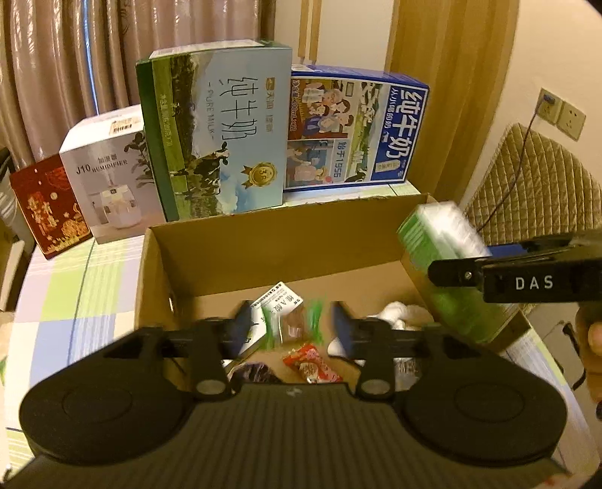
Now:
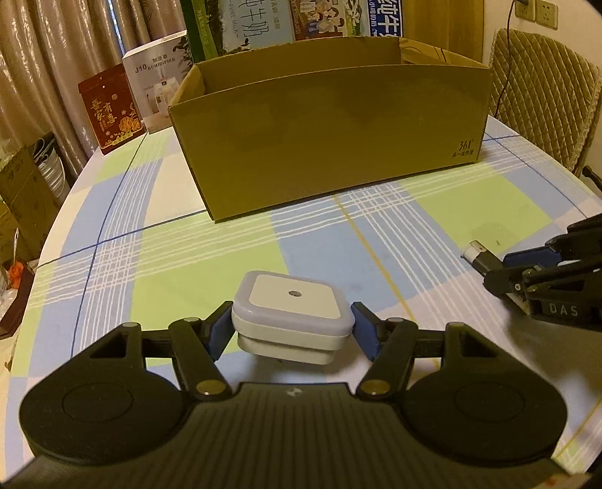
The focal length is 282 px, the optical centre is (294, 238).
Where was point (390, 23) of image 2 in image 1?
[406, 126]
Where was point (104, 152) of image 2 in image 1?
[48, 258]
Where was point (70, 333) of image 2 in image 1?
out of view
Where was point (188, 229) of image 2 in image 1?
hidden
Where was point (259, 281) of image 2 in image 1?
out of view
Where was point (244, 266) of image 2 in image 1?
out of view
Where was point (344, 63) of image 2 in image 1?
[351, 232]
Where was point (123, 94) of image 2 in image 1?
[64, 193]
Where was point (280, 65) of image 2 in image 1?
[269, 236]
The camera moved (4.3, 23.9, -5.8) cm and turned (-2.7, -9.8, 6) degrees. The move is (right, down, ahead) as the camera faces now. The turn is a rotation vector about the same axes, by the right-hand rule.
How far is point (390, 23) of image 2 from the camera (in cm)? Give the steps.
In image 1: (406, 126)
Lens distortion: too large to triangulate
Estimated depth ≈ 48.5 cm
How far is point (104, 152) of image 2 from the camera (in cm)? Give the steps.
In image 1: (48, 258)
Lens distortion: too large to triangulate
Estimated depth ≈ 47.5 cm
